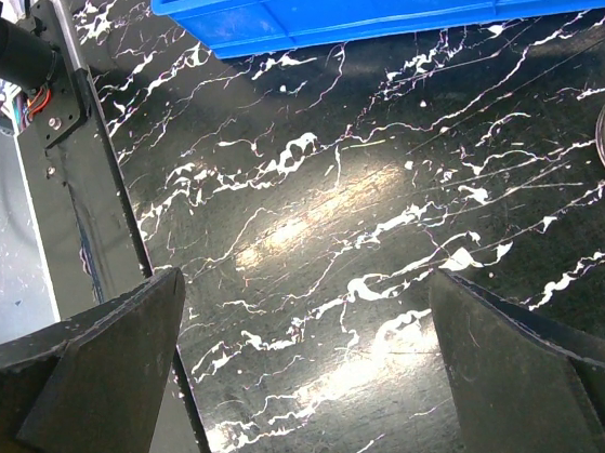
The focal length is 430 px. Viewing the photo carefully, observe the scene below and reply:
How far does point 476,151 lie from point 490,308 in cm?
22.9

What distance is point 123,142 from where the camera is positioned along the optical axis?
453 millimetres

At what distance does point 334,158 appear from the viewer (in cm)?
34.7

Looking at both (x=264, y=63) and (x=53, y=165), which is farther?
(x=53, y=165)

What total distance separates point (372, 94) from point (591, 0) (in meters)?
0.16

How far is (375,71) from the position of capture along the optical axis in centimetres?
34.3

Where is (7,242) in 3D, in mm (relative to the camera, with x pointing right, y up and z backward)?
(-353, -19, -508)

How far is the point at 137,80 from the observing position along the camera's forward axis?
1.499ft

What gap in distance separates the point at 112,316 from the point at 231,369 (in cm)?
28.1

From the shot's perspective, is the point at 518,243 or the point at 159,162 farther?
the point at 159,162

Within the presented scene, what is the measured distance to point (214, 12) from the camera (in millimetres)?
331

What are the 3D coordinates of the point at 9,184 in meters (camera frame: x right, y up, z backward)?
(-0.361, 0.052, -0.522)

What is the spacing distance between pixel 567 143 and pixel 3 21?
0.55 meters

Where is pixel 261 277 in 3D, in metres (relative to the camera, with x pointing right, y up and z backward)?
(-0.035, -0.043, -0.361)

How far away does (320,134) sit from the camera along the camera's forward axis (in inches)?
14.00

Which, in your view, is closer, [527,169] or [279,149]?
[527,169]

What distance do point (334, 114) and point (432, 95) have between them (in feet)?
0.26

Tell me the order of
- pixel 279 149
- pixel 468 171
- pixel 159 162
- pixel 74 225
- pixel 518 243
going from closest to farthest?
pixel 518 243 → pixel 468 171 → pixel 279 149 → pixel 159 162 → pixel 74 225

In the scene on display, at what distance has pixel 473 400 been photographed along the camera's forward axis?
10.9 cm

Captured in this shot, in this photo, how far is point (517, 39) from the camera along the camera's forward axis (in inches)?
11.80

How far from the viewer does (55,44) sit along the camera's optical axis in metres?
0.51

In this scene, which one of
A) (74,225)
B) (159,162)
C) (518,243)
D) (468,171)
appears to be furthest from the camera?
(74,225)

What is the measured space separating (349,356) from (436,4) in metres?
0.27
